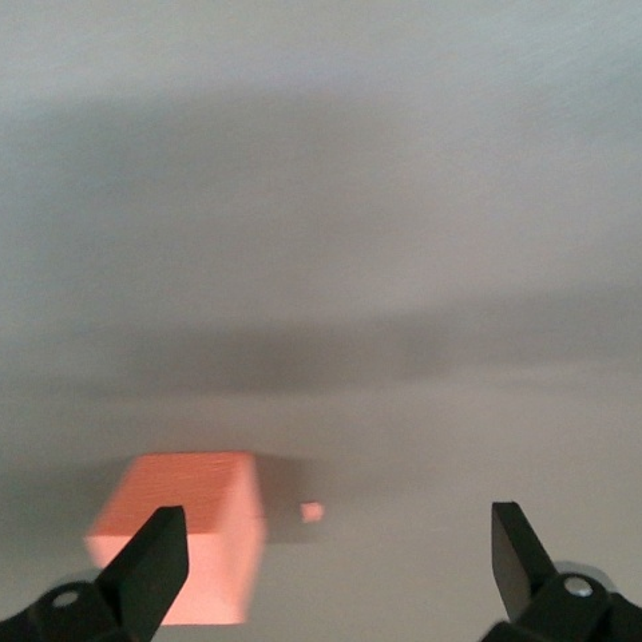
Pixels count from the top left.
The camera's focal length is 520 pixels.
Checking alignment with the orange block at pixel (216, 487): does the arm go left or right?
left
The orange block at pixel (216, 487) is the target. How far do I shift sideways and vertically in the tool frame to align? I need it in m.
left 0.069, down 0.035
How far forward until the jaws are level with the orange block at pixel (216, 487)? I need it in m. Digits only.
0.096
